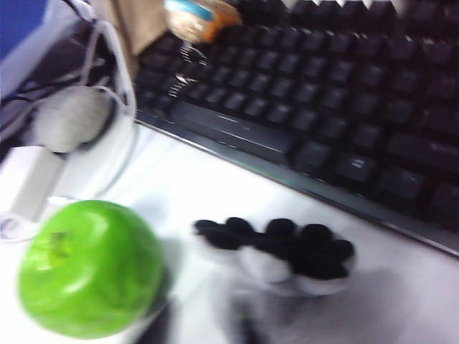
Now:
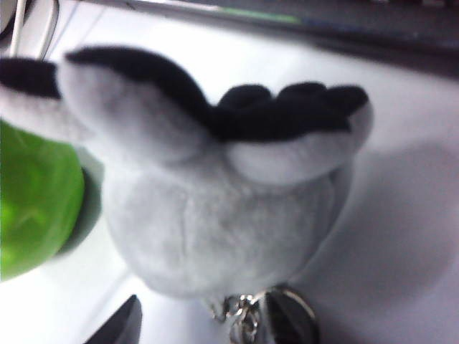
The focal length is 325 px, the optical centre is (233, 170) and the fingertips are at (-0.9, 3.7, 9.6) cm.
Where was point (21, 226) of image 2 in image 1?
[137, 300]
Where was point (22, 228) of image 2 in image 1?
[137, 300]
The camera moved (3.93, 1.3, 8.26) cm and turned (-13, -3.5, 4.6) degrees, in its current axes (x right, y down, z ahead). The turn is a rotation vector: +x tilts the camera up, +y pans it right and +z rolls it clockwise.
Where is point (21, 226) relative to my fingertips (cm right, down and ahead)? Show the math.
Match in image 1: (137, 300)
Lens distortion: small
With the camera's turn undone = (137, 300) rotated by (13, 3.5, -4.6) degrees = (171, 225)
Shift in x = 171 - 21 = 150 px
Pixels from centre = 171 - 233 = -62 px
Depth = (focal length * move right - pixels from centre * move ahead) / shift = (325 * 3.93 - (-62) * 8.26) / 150 = (1277.25 - (-512.12)) / 150 = 1789.37 / 150 = 11.9 cm
Right of the camera = (x - centre x) * depth / focal length = (21 - 233) * 11.9 / 325 = -7.8 cm
Down from the camera = (y - centre y) * depth / focal length = (226 - 170) * 11.9 / 325 = 2.1 cm
Offset = (right, down, depth) - fingertips = (-7.8, 2.1, 11.9) - (-0.9, 3.7, 9.6) = (-6.9, -1.6, 2.3) cm
Between the fingers? no
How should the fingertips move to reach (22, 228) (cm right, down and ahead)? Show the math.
Match in image 1: (137, 300)
Lens distortion: small
With the camera's turn undone = (137, 300) rotated by (13, 3.5, -4.6) degrees = (171, 225)
Shift in x = 171 - 22 = 149 px
Pixels from centre = 171 - 233 = -62 px
Depth = (focal length * move right - pixels from centre * move ahead) / shift = (325 * 3.93 - (-62) * 8.26) / 149 = (1277.25 - (-512.12)) / 149 = 1789.37 / 149 = 12.0 cm
Right of the camera = (x - centre x) * depth / focal length = (22 - 233) * 12.0 / 325 = -7.8 cm
Down from the camera = (y - centre y) * depth / focal length = (228 - 170) * 12.0 / 325 = 2.1 cm
Offset = (right, down, depth) - fingertips = (-7.8, 2.1, 12.0) - (-0.9, 3.7, 9.6) = (-6.9, -1.6, 2.4) cm
Between the fingers? no
